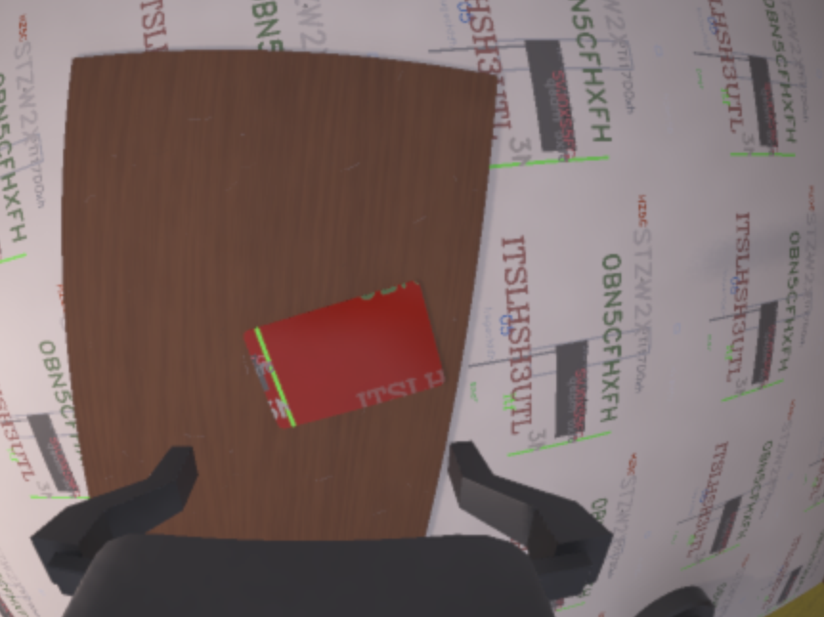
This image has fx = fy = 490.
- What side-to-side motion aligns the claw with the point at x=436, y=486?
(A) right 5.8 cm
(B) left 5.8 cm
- (A) right 5.8 cm
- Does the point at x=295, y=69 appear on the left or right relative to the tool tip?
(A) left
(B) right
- (A) left
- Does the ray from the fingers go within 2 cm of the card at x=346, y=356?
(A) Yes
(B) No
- (A) Yes
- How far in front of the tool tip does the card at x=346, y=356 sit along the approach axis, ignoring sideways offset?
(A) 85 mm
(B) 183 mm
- (A) 85 mm
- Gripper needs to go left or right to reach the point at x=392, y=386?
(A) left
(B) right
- (B) right
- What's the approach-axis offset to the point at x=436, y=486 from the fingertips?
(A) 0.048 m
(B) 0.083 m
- (B) 0.083 m
